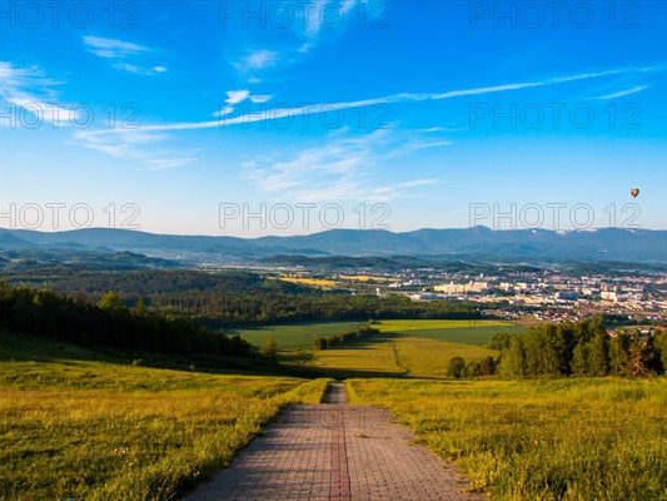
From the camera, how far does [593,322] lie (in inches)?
1994

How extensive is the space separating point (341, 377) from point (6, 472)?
166 ft

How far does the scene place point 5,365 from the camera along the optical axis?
30144 mm

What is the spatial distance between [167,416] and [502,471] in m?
9.88

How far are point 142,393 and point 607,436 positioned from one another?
2028 centimetres

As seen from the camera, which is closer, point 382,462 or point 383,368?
point 382,462

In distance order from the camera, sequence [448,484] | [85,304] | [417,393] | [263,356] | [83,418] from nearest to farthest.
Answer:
[448,484]
[83,418]
[417,393]
[85,304]
[263,356]

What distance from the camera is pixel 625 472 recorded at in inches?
311

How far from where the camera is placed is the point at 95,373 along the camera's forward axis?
30.5 metres

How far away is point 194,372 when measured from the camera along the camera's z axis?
39269 mm

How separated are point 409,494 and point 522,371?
2011 inches

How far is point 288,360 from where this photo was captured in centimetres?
7348

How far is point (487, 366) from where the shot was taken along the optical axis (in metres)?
64.6

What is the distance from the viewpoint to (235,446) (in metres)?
10.6

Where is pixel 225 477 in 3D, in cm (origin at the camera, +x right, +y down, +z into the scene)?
(-182, 384, 856)

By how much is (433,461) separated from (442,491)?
2.13 m

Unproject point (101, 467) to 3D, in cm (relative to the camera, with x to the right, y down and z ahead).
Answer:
(-385, 362, 847)

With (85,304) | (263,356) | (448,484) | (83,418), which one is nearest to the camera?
(448,484)

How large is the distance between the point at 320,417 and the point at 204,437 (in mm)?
6583

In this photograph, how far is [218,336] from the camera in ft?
218

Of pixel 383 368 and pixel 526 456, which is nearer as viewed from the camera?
pixel 526 456

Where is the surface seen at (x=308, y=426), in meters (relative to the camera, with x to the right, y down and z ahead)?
(-0.73, 5.17, 14.84)

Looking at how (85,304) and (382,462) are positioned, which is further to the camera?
(85,304)
